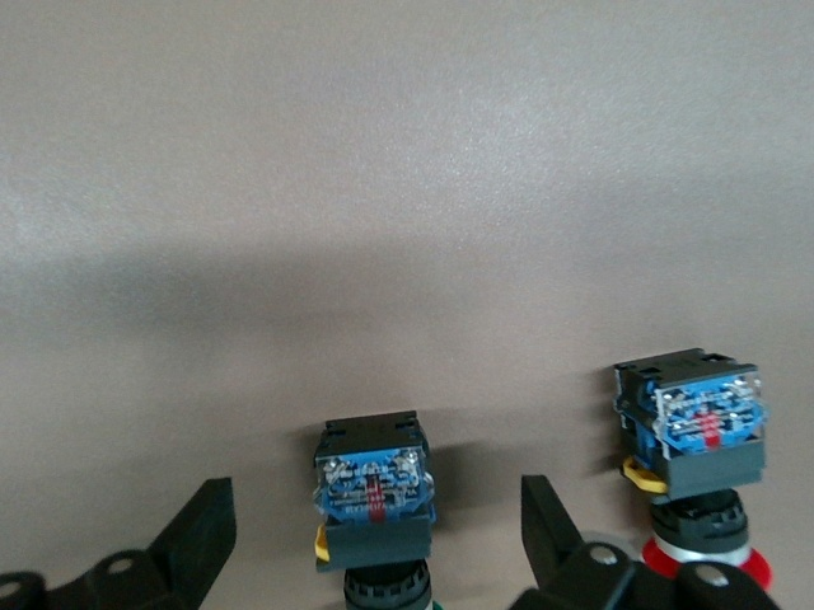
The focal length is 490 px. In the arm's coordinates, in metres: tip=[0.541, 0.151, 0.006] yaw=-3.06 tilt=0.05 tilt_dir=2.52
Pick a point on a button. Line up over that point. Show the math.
Button: pixel (372, 508)
Where the gripper would land: (377, 485)
Error right in the image ≈ -0.001 m
Error up in the image ≈ 0.001 m
Image right, in the arm's axes = (cos(yaw), sin(yaw)) = (cos(-3.06), sin(-3.06)) = (-0.997, -0.082)
Image up, in the arm's axes = (-sin(yaw), cos(yaw)) = (0.082, -0.997)
Move = error right × image right + error up × image up = -0.001 × (-0.997, -0.082) + 0.001 × (0.082, -0.997) = (0.001, -0.001) m
Target = tip + move = (0.541, 0.151) + (0.001, -0.001) = (0.542, 0.150) m
Distance to move = √(0.001² + (-0.001)²) = 0.001 m
Lined up before moving (within 0.02 m)? 0.001 < 0.02, so yes
